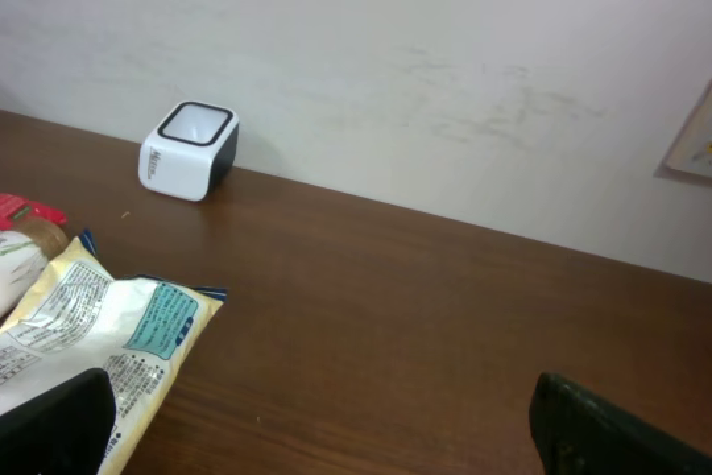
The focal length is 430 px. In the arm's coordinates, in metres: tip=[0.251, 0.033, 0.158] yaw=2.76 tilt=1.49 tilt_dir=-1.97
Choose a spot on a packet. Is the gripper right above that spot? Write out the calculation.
Packet: at (91, 321)
Going straight down, the gripper lands: below the picture
Gap right in the picture ≈ -0.132 m
Gap up in the picture ≈ 0.157 m
Picture right, in the arm's axes = (cos(yaw), sin(yaw)) = (cos(2.76), sin(2.76)) = (-0.928, 0.372)
Picture up, in the arm's axes = (-sin(yaw), cos(yaw)) = (-0.372, -0.928)
Move = gap right · picture right + gap up · picture up = -0.132 · (-0.928, 0.372) + 0.157 · (-0.372, -0.928) = (0.064, -0.195) m
New position = tip + move = (0.251, 0.033) + (0.064, -0.195) = (0.315, -0.162) m
Length of the move = √(0.064² + (-0.195)²) = 0.205 m
Lined up (within 0.02 m)? 0.205 ≥ 0.02, so no
